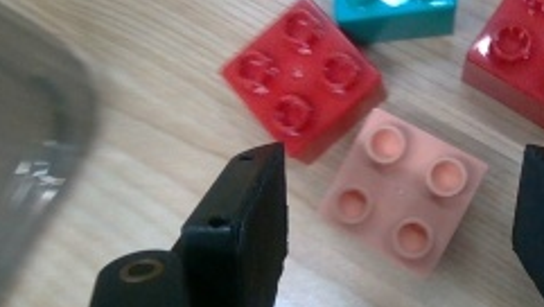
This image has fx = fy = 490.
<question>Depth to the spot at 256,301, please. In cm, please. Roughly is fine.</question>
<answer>8 centimetres</answer>
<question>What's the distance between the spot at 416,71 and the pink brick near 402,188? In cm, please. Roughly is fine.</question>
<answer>4 centimetres</answer>
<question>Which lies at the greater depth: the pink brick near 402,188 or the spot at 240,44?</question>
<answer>the spot at 240,44</answer>
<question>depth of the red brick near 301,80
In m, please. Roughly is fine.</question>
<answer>0.13 metres</answer>
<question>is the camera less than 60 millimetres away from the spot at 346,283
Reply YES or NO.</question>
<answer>NO</answer>
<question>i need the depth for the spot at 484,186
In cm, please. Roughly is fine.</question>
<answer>13 centimetres</answer>
